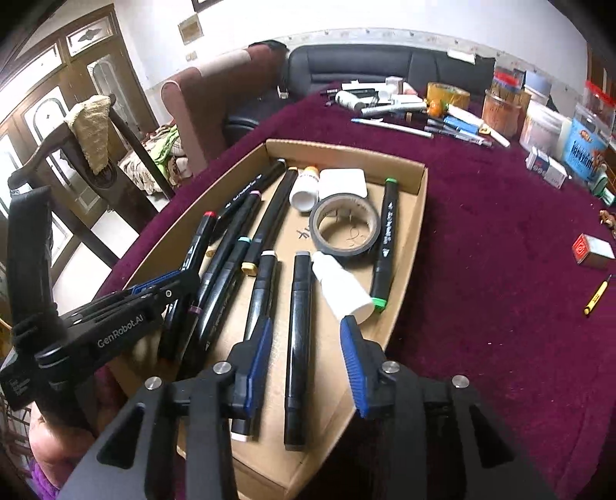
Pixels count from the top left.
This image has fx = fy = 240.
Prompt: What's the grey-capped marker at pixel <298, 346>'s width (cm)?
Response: 1.5 cm

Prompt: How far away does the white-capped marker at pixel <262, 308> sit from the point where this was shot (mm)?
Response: 167 mm

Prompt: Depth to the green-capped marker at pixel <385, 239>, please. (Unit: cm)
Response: 18.6 cm

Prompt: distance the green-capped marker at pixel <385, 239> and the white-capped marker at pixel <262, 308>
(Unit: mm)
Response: 111 mm

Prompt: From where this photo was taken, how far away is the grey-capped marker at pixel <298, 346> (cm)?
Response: 14.6 cm

